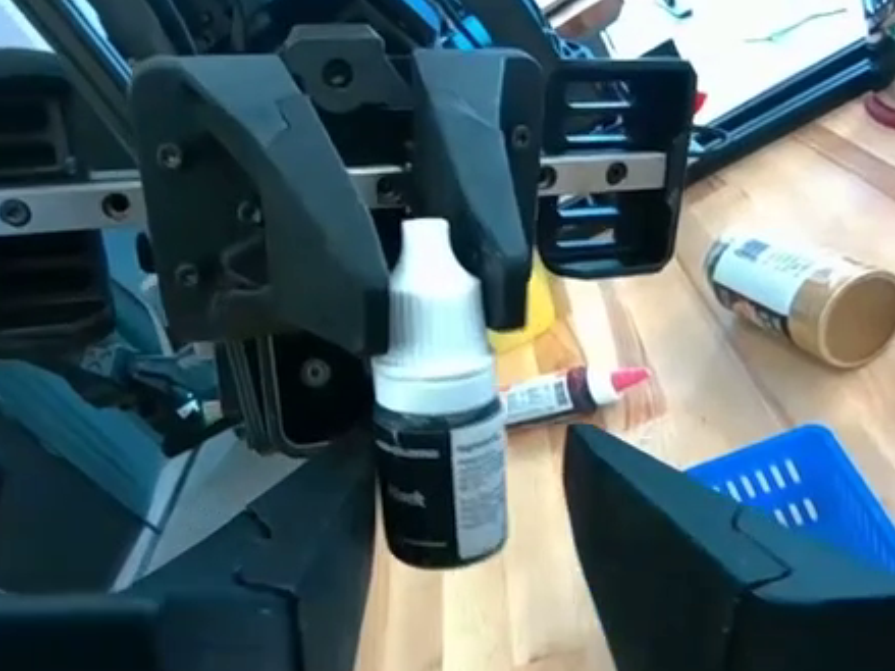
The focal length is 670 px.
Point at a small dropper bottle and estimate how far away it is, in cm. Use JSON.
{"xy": [437, 415], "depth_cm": 8.6}
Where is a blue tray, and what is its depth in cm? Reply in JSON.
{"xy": [790, 474], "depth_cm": 31.3}
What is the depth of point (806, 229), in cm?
49.8
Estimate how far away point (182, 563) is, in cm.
6.3
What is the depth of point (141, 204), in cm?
14.6
